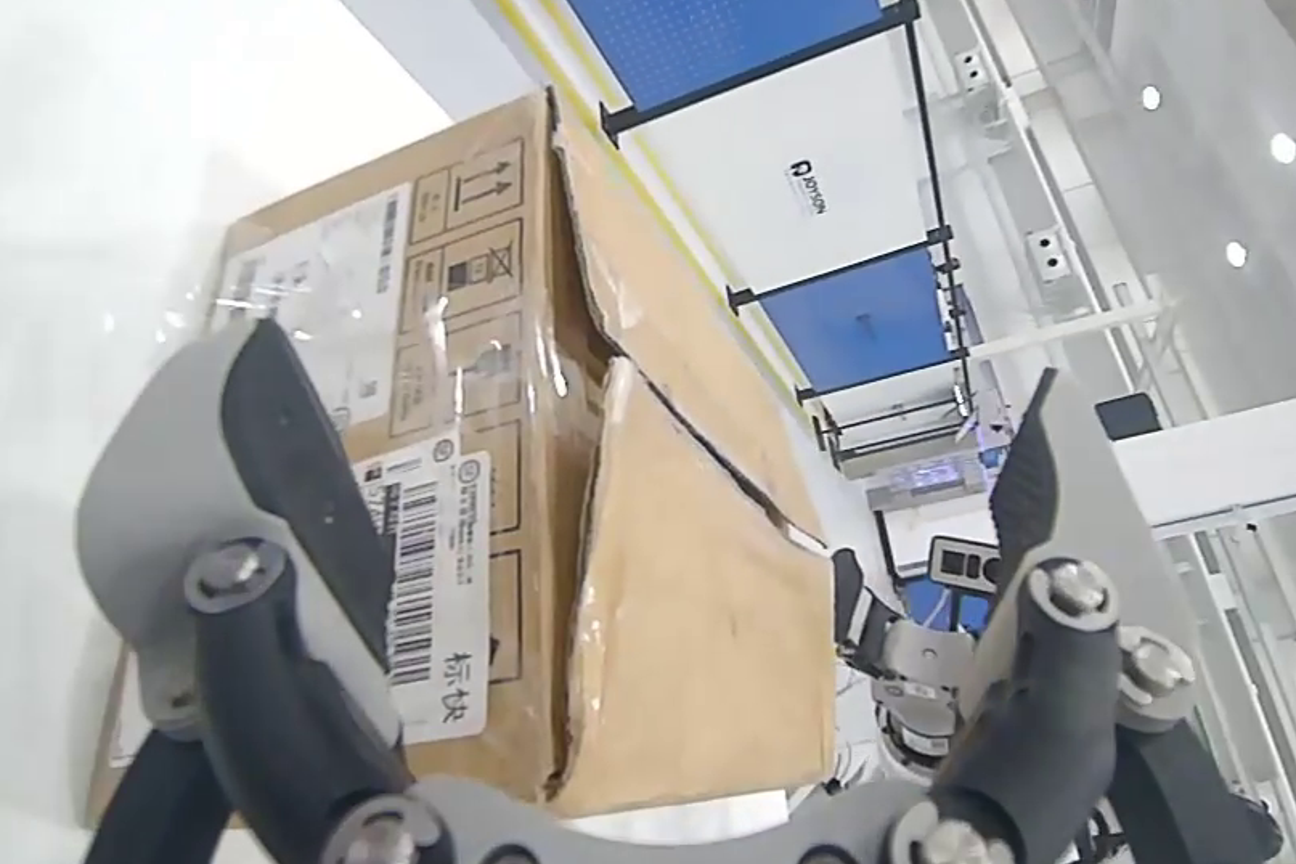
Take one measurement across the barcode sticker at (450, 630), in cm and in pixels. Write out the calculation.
True size ≈ 8.4 cm
Edges: (420, 443), (468, 738)
Size in the image = √((468 − 420)² + (738 − 443)²) = 299 px
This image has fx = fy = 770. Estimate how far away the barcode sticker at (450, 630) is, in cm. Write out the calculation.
Depth = focal length × true size ÷ size in the image = 770 × 8.4 ÷ 299 = 21.6 cm
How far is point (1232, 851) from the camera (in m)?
0.068
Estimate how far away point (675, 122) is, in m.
2.881
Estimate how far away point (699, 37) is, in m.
2.555
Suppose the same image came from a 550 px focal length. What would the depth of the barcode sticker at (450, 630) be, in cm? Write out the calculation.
Depth = focal length × true size ÷ size in the image = 550 × 8.4 ÷ 299 = 15.5 cm
